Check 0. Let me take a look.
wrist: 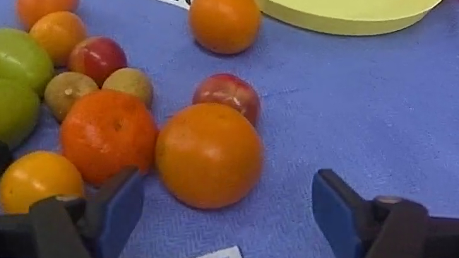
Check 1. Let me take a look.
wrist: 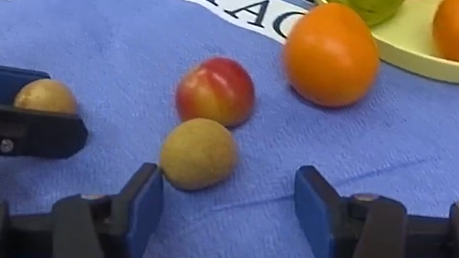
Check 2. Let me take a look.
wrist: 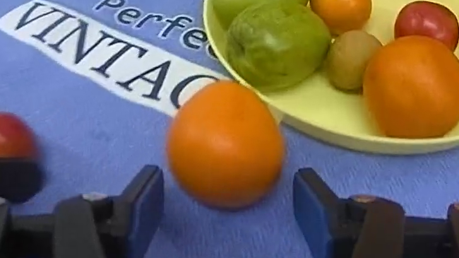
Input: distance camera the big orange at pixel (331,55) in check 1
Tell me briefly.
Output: 0.187 m.
